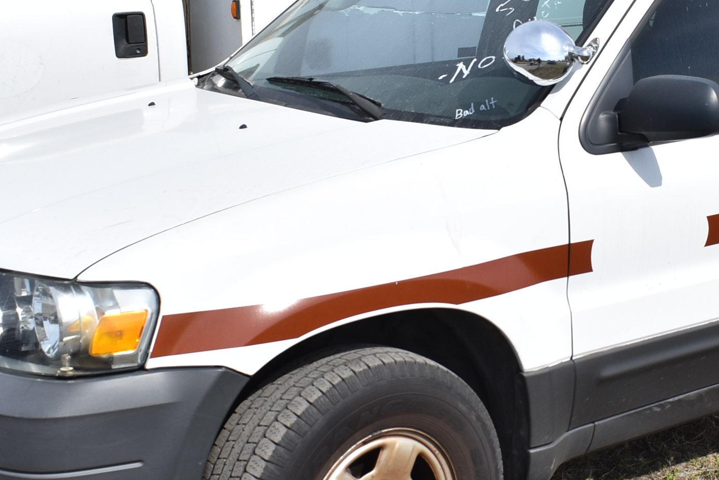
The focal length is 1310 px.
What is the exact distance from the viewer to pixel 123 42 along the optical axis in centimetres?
607

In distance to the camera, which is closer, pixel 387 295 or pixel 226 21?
pixel 387 295

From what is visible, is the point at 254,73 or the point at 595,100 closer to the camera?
the point at 595,100

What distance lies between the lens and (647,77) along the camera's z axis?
11.0 ft

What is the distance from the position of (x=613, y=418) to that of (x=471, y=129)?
882 millimetres

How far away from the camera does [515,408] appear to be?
3.29 m

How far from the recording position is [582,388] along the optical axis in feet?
11.0

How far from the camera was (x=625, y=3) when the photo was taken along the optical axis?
3402 millimetres

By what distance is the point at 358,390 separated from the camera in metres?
2.86

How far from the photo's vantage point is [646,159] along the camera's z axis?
10.9 ft

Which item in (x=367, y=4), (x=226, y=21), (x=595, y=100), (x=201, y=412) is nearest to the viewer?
(x=201, y=412)

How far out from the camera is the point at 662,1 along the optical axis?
136 inches

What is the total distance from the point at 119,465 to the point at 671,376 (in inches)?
62.1

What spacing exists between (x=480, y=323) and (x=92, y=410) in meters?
0.97

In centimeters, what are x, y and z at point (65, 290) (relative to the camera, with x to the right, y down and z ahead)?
(-59, 10, 271)

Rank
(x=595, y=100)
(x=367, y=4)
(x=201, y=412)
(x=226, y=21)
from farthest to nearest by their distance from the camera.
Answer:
(x=226, y=21), (x=367, y=4), (x=595, y=100), (x=201, y=412)

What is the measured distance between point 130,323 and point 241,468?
0.39 metres

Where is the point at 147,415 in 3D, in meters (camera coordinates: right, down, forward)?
(-0.42, 0.35, 2.69)

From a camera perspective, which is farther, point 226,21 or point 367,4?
point 226,21

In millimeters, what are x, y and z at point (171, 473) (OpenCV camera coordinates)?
(-384, 483, 2747)

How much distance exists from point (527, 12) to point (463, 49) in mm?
212

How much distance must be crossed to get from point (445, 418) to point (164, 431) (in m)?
0.68

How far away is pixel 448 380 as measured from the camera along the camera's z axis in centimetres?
304
